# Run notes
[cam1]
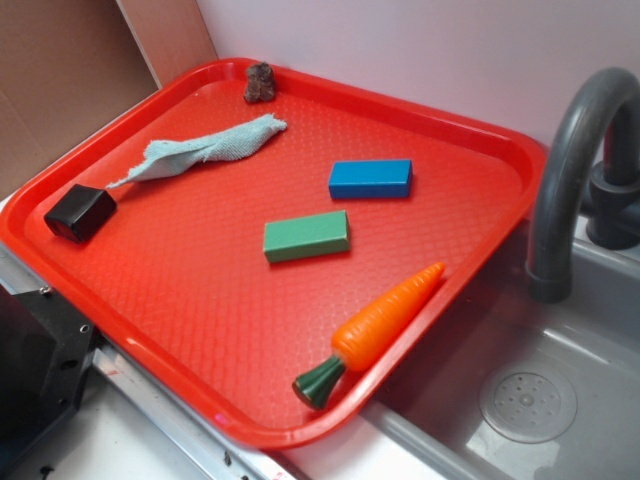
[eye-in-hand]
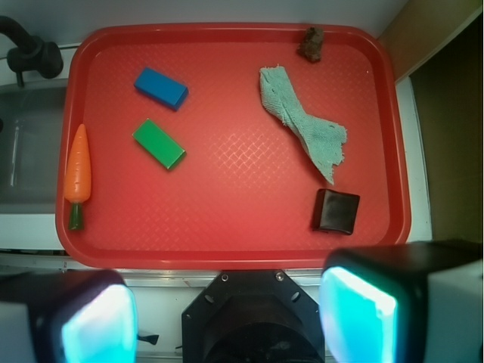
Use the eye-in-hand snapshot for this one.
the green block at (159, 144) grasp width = 30 millimeters.
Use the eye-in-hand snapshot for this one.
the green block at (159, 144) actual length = 62 millimeters.
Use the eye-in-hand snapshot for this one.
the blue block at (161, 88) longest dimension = 64 millimeters.
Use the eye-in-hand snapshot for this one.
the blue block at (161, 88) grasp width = 32 millimeters.
